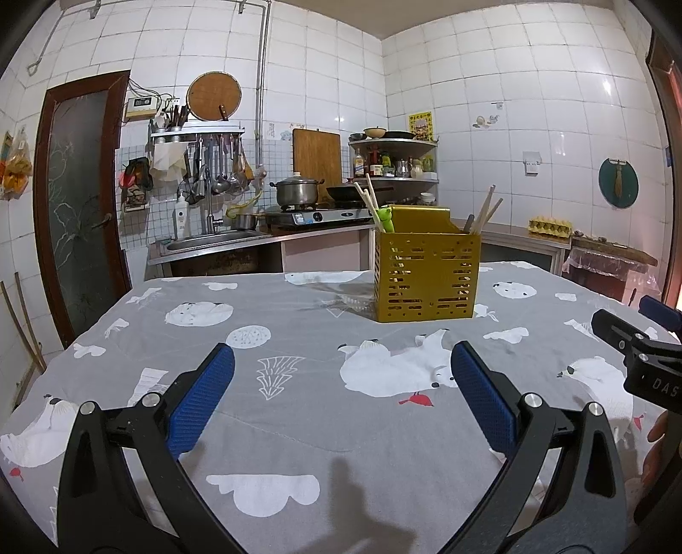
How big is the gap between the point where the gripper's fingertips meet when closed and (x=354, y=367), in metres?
0.159

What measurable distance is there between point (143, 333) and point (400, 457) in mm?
371

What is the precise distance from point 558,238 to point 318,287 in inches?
58.43

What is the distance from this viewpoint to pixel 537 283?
1.595 feet

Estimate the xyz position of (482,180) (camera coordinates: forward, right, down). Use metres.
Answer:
(1.736, 1.088, -0.707)

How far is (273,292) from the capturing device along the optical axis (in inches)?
18.98

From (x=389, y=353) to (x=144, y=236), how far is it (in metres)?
1.533

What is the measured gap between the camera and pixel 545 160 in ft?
4.256

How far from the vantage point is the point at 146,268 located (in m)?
1.216

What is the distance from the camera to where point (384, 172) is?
2.012 meters

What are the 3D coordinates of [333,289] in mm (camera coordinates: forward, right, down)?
(489, -13, 34)

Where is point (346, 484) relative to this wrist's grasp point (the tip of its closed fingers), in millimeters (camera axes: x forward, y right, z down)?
(4, 4, 108)

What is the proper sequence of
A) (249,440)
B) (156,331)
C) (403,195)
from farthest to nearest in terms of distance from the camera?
(403,195) > (156,331) > (249,440)

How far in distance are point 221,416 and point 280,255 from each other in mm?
1062

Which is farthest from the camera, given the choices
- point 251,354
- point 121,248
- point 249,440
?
point 121,248

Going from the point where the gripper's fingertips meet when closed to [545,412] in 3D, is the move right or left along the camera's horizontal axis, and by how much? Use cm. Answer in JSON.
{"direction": "right", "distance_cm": 6.1}

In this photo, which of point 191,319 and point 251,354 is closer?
point 251,354

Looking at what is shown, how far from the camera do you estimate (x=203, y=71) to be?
3.759ft

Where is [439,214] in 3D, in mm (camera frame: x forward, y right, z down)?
(405, 161, -93)

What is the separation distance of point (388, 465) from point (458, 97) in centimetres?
236.9

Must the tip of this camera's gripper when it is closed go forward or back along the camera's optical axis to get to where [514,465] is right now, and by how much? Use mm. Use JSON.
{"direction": "back", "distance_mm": 92}

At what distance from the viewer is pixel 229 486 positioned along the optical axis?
0.406 feet

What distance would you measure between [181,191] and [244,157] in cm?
44.8

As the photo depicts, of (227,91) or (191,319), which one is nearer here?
(191,319)

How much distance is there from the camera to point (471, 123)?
1.662 metres

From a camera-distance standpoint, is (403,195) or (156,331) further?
(403,195)

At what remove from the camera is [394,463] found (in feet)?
0.492
